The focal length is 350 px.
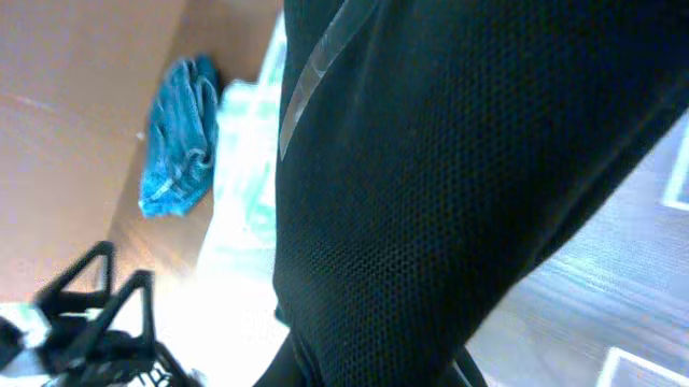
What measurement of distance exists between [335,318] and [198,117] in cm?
55.7

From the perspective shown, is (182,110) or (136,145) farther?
(136,145)

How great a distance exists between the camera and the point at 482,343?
11.21 inches

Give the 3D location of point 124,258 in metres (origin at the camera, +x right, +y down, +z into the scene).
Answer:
(-0.458, 0.140, 0.731)

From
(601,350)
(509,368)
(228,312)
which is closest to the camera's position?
(601,350)

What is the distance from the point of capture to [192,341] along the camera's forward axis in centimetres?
52.6

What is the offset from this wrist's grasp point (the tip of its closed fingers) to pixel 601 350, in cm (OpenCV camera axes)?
(18.0, 7.5, 14.4)

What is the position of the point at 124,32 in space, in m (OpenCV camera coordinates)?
(-0.463, -0.340, 0.737)

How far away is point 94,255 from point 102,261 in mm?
14

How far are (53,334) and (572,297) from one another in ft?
1.42

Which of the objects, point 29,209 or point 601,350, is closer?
point 601,350

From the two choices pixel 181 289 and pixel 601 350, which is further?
pixel 181 289

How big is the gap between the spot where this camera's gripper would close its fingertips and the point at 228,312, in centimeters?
44.4

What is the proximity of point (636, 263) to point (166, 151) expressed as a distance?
613 mm

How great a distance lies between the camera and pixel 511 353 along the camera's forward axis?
10.66 inches

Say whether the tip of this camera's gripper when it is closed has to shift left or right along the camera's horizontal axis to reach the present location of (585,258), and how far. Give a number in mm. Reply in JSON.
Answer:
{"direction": "right", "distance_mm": 180}

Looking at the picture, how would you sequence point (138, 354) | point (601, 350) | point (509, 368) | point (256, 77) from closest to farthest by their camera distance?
point (601, 350) → point (509, 368) → point (138, 354) → point (256, 77)

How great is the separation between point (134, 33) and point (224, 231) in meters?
0.57

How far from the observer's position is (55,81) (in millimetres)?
689

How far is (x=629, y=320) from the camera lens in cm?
23.4

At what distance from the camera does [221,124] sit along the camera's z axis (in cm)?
50.5

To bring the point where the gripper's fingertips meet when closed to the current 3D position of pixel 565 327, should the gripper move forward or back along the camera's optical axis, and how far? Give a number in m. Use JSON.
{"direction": "forward", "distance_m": 0.159}

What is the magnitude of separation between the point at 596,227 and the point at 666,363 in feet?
0.30

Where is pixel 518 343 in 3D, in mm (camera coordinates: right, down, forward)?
(138, 118, 270)

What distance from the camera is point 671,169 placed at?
236 mm

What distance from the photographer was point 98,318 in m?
0.28

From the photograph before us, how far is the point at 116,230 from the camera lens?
2.571 feet
